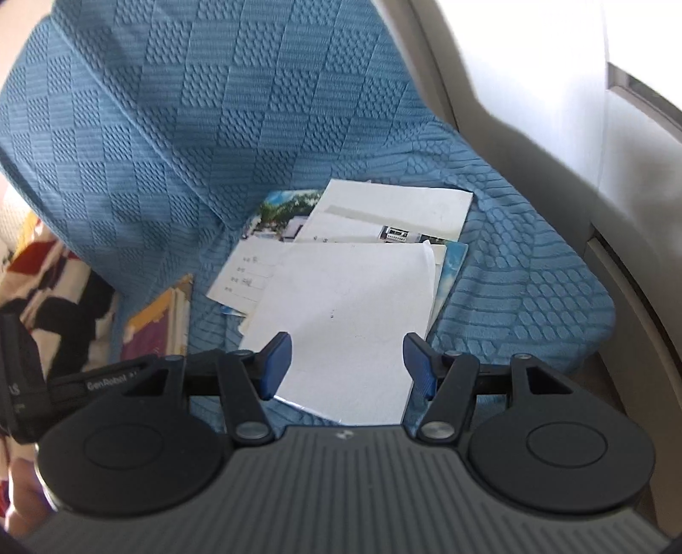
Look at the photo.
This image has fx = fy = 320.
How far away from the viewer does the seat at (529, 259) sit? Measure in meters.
About 0.221 meters
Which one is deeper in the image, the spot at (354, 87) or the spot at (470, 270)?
The spot at (354, 87)
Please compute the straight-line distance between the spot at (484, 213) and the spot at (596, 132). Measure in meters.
About 0.149 meters
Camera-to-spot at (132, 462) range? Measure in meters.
About 0.040 meters
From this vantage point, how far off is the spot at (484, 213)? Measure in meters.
About 0.265 meters
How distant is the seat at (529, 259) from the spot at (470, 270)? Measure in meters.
About 0.050 meters
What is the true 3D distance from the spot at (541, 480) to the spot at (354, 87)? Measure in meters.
About 0.428 meters
